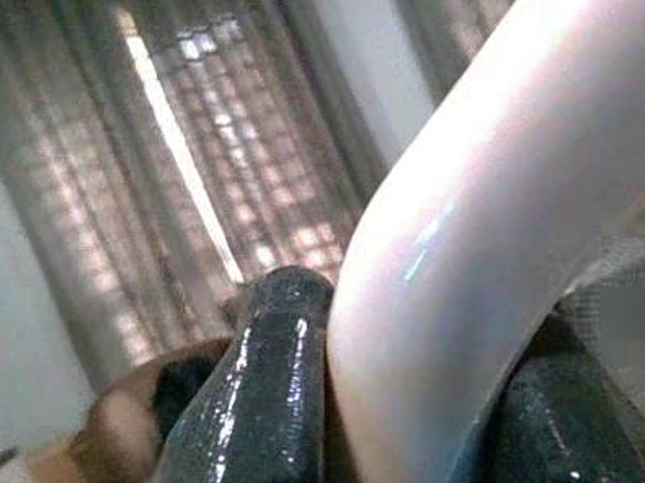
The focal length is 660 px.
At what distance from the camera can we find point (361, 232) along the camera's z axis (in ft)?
0.24

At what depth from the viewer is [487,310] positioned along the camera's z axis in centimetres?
6.5

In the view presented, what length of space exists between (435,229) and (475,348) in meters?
0.01

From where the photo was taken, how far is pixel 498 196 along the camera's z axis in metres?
0.06

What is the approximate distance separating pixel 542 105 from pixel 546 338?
0.03m

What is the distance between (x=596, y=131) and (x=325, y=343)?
0.04 meters

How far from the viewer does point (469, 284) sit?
0.07 m

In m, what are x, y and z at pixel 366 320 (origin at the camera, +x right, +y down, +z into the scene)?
(0.005, 0.008, 0.069)

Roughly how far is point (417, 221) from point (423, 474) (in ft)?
0.09

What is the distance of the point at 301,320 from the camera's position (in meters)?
0.07

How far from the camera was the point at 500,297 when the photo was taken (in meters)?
0.07

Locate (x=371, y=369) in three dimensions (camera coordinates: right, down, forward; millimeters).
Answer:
(5, 13, 68)

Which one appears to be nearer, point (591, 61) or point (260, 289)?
point (591, 61)

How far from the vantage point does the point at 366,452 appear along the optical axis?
0.228ft

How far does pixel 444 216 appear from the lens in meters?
0.07

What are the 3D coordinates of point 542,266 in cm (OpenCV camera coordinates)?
(2.2, 0.3, 6.5)

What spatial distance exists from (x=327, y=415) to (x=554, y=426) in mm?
24

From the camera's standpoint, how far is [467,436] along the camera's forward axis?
68mm
